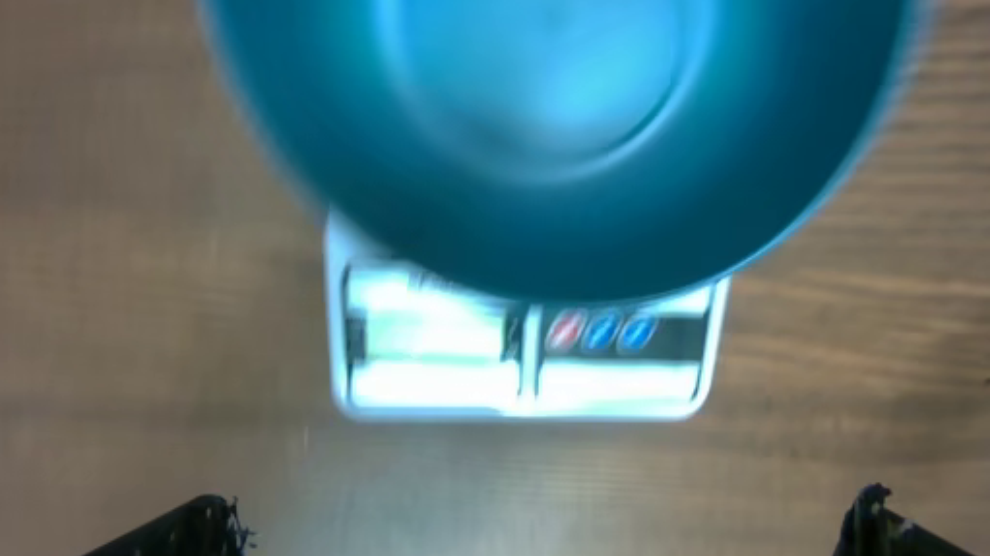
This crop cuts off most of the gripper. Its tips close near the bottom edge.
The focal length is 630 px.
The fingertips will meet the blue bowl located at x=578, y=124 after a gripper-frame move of 1.0 centimeters right, 3.5 centimeters up and 15.0 centimeters forward.
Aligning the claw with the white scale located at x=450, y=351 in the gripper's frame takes 3.7 centimeters left and 4.9 centimeters down.
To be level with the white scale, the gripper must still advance 14.1 centimeters.
